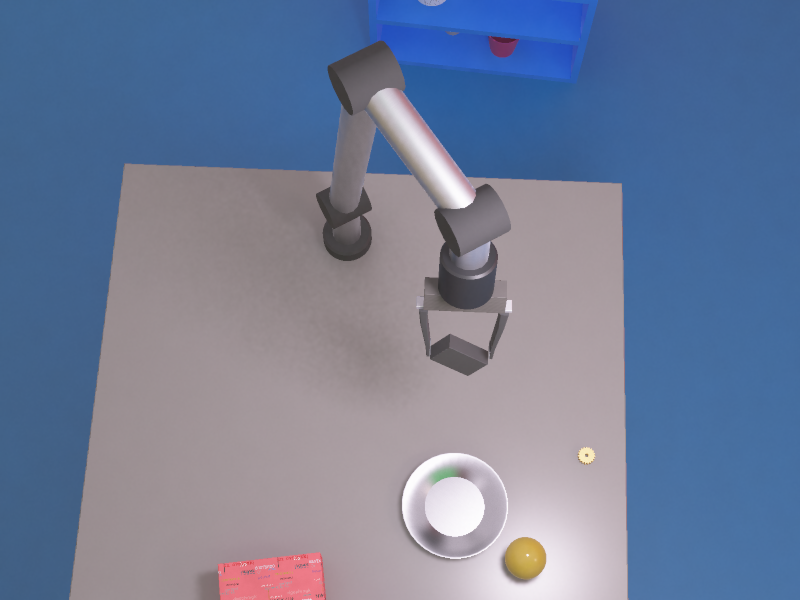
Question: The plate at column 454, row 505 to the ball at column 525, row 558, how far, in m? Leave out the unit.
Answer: 0.16

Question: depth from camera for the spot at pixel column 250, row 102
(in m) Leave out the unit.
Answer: 3.17

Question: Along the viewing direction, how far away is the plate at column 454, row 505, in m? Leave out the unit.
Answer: 2.10

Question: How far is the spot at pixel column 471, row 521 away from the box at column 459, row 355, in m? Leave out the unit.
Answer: 0.42

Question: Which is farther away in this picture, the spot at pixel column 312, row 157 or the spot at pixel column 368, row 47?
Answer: spot at pixel column 312, row 157

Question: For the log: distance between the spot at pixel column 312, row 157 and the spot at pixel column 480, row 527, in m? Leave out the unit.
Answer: 1.31

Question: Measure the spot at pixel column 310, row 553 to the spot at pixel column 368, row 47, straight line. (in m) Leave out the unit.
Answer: 0.87

